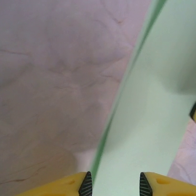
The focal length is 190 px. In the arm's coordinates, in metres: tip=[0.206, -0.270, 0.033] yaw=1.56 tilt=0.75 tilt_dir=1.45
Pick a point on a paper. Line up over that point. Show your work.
Paper: pixel (154, 120)
Where the gripper would land: (94, 163)
Gap right in the image ~ 0.050 m
Gap up in the image ~ 0.007 m
Image right, in the arm's axes = (cos(yaw), sin(yaw)) = (cos(1.56), sin(1.56)) = (0.011, 1.000)
Image up, in the arm's axes = (-sin(yaw), cos(yaw)) = (-1.000, 0.011)
Move = gap right * image right + gap up * image up = 0.050 * (0.011, 1.000) + 0.007 * (-1.000, 0.011) = (-0.006, 0.050) m
New position = tip + move = (0.206, -0.270) + (-0.006, 0.050) = (0.200, -0.220) m
Distance to move = sqrt((-0.006)**2 + 0.050**2) = 0.050 m
Already lined up (within 0.02 m)? 0.050 >= 0.02, so no
